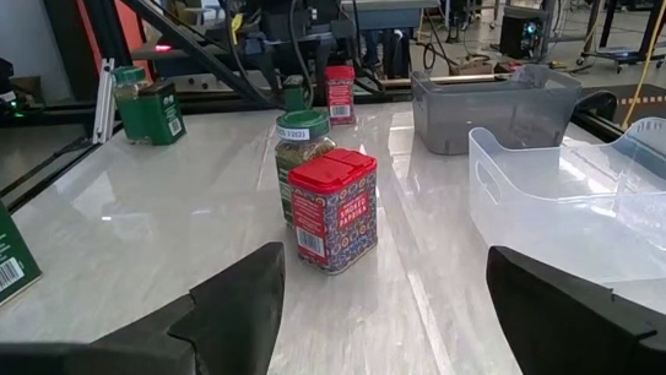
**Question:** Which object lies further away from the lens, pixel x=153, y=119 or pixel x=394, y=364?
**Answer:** pixel x=153, y=119

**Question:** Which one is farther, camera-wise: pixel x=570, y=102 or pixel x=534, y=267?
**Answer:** pixel x=570, y=102

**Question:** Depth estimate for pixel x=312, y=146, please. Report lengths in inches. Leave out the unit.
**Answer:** 12.9

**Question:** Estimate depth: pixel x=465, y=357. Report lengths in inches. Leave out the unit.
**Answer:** 9.0

